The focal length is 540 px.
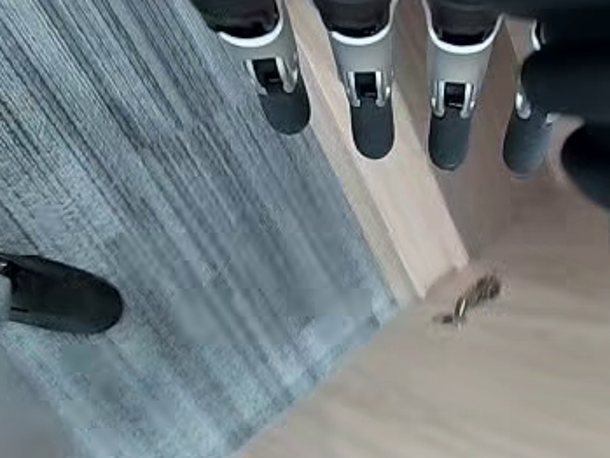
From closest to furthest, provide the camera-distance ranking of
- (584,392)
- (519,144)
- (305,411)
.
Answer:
(519,144)
(584,392)
(305,411)

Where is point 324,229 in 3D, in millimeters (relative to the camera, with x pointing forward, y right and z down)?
(757, 28, 2)

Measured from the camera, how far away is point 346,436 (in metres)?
0.61

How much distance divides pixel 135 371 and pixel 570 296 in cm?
49.2

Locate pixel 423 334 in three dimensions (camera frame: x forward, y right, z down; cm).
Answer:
(67.4, 15.0, 13.4)

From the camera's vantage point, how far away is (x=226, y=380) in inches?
27.09

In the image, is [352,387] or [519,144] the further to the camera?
[352,387]

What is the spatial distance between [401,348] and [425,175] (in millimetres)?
240

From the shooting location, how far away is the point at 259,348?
2.324 ft

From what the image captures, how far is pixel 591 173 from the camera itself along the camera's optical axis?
6.2 cm

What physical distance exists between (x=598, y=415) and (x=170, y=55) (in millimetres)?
581

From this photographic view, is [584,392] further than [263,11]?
Yes

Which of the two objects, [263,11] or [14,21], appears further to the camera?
[14,21]

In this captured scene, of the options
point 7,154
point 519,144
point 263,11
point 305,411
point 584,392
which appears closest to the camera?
point 263,11

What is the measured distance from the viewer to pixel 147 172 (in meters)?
0.66

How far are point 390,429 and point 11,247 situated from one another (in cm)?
41.9

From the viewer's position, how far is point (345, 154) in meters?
0.71

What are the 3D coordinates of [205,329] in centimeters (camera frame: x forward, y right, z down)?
(67.9, -11.6, 12.2)

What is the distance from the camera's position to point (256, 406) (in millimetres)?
705

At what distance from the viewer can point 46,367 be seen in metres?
0.61

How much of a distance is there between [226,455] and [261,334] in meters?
0.15

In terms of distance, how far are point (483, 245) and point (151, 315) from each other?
44.9 cm

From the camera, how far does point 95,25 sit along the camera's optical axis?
640 mm
